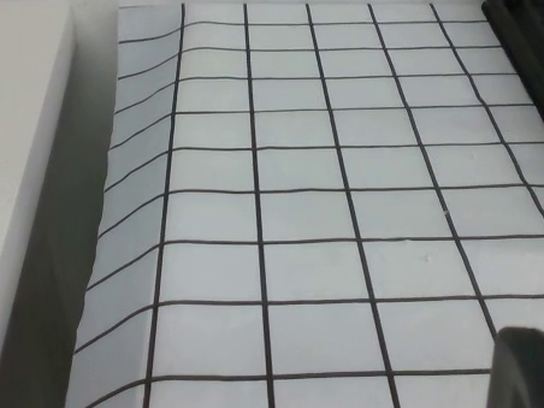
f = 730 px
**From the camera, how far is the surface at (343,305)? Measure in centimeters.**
approx. 37.0 cm

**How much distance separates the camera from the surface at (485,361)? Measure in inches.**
approx. 13.6 in

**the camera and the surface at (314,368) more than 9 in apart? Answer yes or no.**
yes

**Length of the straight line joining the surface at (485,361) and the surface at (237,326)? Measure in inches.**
approx. 4.7 in

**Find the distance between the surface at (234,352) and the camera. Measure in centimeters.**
approx. 34.6 cm

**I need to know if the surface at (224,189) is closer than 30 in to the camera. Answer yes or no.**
yes

